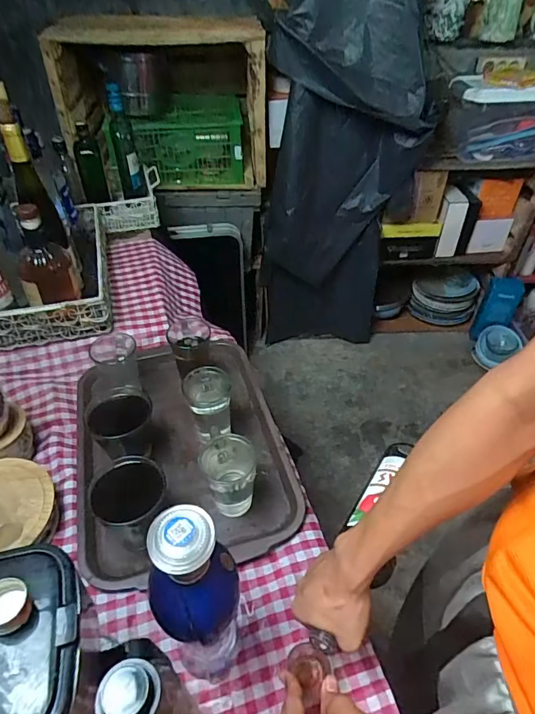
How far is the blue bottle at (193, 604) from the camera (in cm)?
42.1
